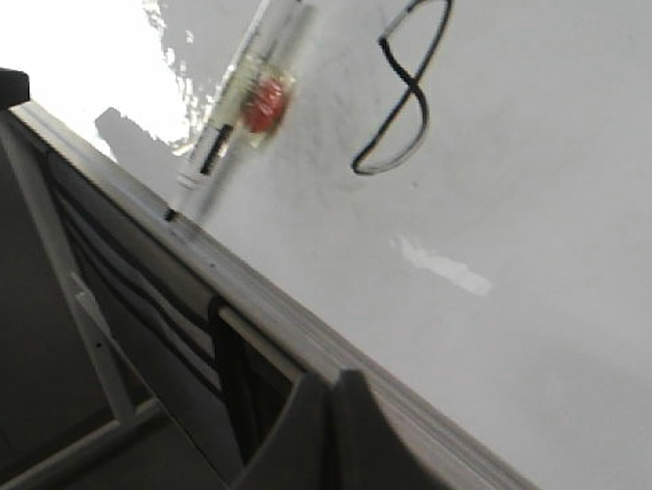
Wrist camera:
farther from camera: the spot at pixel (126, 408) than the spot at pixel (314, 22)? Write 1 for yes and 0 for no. 1
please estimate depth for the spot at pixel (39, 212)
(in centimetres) about 100.4cm
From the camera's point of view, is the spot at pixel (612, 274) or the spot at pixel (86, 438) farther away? the spot at pixel (86, 438)
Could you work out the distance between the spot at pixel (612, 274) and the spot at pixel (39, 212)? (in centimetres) about 95.7cm
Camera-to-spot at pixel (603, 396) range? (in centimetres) about 19.9cm
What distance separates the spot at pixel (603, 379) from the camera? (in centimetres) about 20.0cm
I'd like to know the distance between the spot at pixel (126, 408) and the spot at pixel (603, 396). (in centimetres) about 126.0cm
